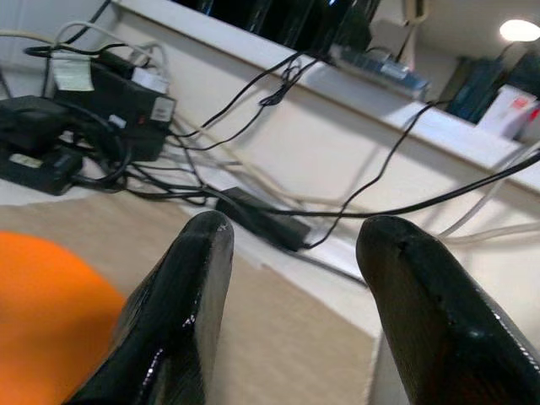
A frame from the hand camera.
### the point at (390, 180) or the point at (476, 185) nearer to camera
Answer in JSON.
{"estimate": "point at (476, 185)"}

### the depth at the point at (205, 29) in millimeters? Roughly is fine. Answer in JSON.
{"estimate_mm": 515}

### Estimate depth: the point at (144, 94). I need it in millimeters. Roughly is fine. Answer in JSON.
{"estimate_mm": 471}

